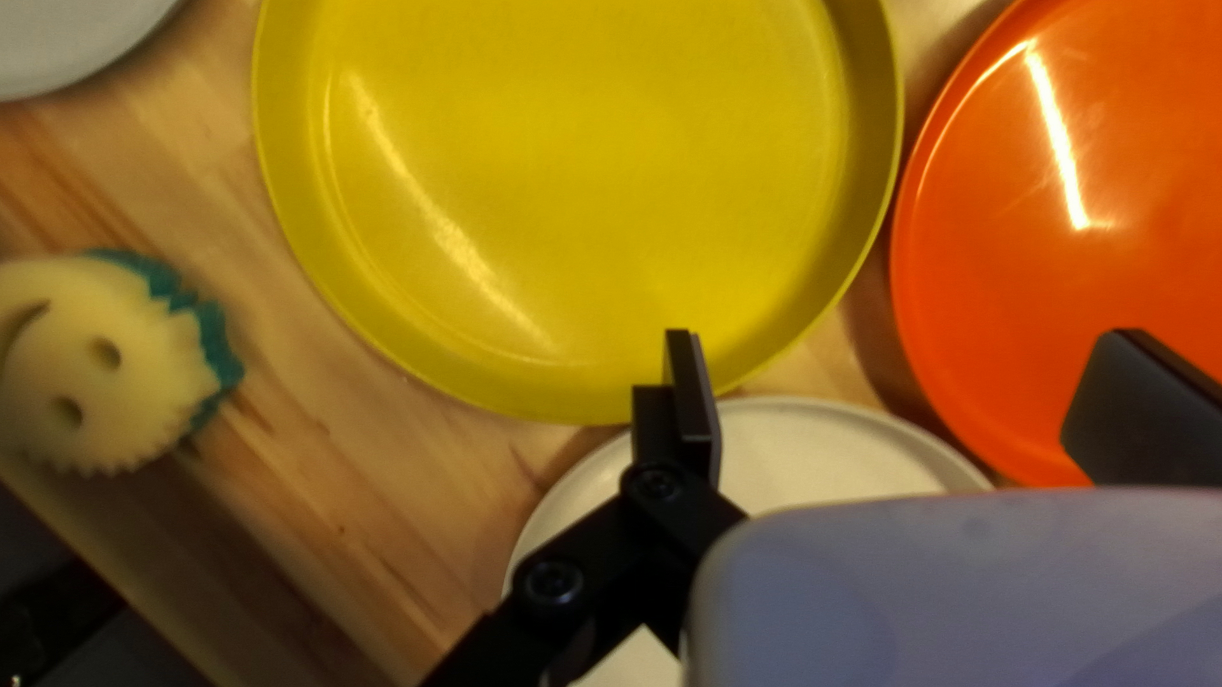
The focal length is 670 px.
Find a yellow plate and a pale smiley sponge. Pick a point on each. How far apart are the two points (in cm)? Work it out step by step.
Yellow plate: pixel (575, 175), depth ≈ 28.6 cm
Pale smiley sponge: pixel (121, 368), depth ≈ 27.6 cm
Difference across the image ≈ 20.2 cm
Depth difference = 28.6 - 27.6 = 1.0 cm
Straight-line distance = √(difference across the image² + depth difference²) = √(20.2² + 1.0²) = 20.2 cm
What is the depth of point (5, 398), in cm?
28.2
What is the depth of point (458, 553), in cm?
34.1
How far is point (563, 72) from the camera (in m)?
0.275
